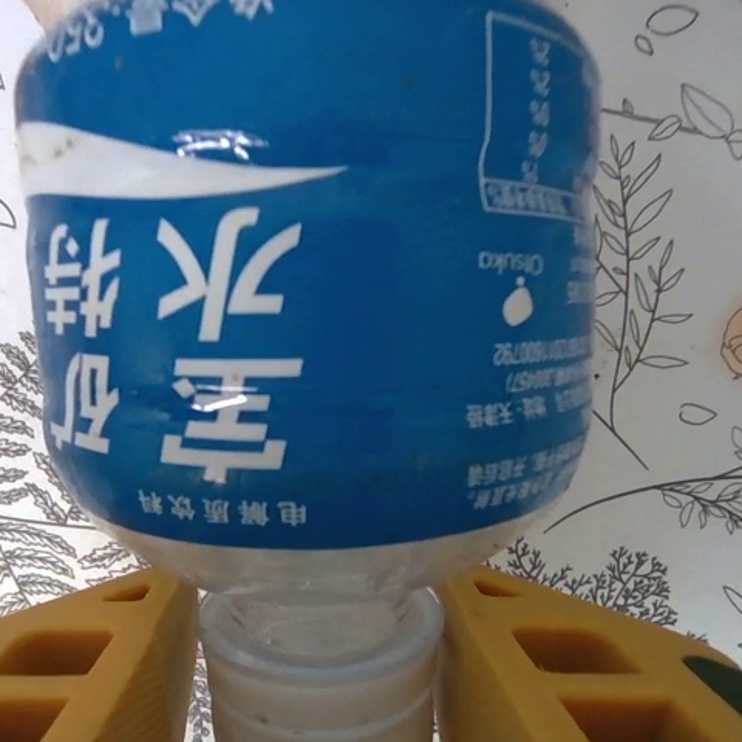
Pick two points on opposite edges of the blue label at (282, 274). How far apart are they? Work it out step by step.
True size ≈ 5.6 cm
Opposite edges: (30, 274), (592, 274)
Apparent size = 592 - 30 = 562 px
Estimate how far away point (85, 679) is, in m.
0.060
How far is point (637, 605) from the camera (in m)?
0.117
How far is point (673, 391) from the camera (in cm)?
11.3
